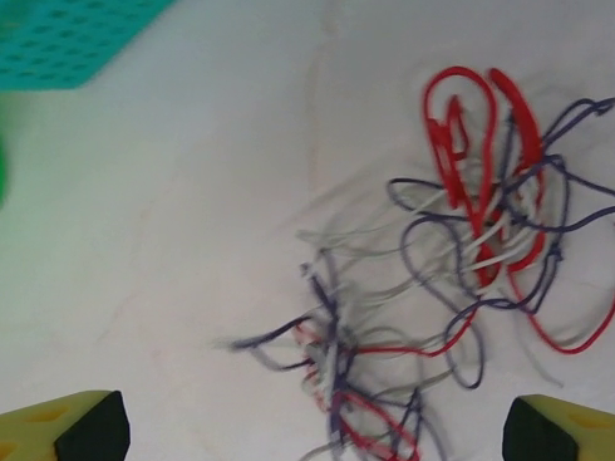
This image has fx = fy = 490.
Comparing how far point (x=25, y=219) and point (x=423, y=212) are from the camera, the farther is point (x=25, y=219).
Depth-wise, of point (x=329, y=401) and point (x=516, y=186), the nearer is point (x=516, y=186).
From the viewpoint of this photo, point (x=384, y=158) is 21.4 centimeters away.
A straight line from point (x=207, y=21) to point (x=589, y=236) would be 20.4 centimeters long.
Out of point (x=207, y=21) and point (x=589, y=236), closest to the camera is point (x=589, y=236).
